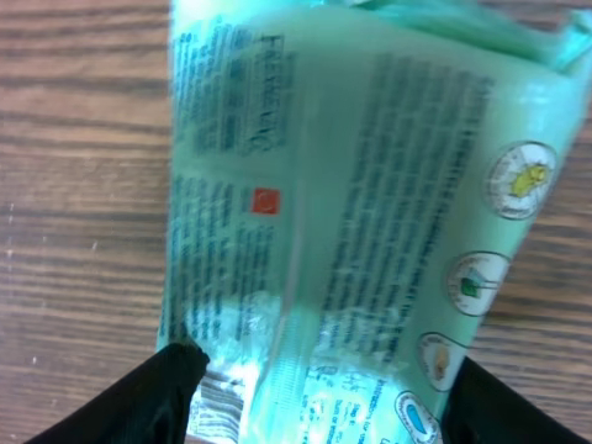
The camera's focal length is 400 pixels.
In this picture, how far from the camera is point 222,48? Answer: ~0.078 meters
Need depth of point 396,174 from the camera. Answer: ~0.077 meters
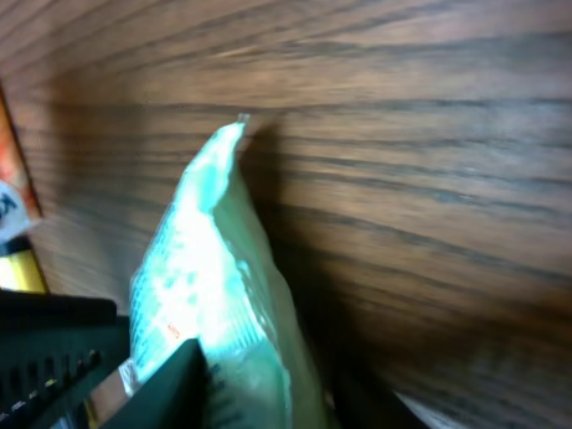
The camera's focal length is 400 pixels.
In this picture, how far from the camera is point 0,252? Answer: ~0.199 meters
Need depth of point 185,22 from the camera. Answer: ~0.099 meters
